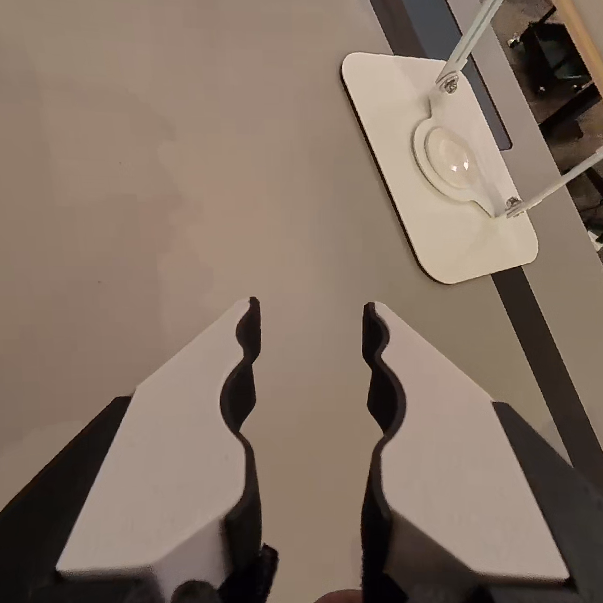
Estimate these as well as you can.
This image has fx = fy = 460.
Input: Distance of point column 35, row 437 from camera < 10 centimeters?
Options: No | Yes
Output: No
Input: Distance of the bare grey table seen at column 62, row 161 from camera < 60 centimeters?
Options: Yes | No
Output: Yes
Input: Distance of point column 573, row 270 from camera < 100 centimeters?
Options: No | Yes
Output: Yes
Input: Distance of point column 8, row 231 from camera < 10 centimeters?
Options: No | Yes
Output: No
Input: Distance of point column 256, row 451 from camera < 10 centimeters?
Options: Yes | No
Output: No
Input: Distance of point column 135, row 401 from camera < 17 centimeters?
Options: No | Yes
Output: Yes
